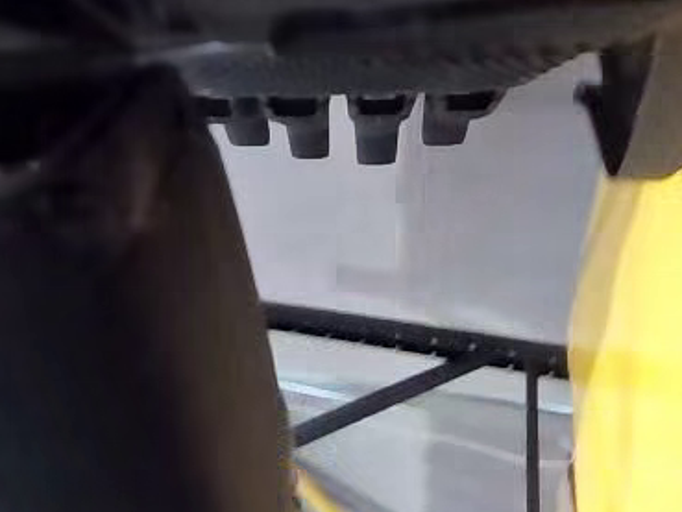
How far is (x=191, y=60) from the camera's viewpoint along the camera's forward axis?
0.06 meters

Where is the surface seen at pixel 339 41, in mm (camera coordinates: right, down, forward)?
(0, -25, 64)

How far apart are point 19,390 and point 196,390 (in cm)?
1.6

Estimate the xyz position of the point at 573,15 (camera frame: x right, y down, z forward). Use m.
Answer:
(0.027, -0.027, 0.065)

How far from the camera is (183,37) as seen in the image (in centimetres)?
6.1

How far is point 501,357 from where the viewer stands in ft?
2.87

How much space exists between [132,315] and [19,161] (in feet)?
0.05

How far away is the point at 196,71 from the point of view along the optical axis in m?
0.07

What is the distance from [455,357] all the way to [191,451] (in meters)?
0.87

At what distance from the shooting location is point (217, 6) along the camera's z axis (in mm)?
58

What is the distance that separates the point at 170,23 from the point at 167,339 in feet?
0.11

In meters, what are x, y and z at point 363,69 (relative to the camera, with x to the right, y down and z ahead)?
(0.003, -0.025, 0.074)

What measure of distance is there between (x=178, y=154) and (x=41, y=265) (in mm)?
16

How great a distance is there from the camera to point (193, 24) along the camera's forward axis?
0.06 metres

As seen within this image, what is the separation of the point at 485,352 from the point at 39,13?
34.67 inches

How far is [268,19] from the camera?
0.06 m

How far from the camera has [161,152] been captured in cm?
4.9

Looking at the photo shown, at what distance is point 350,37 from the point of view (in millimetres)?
64
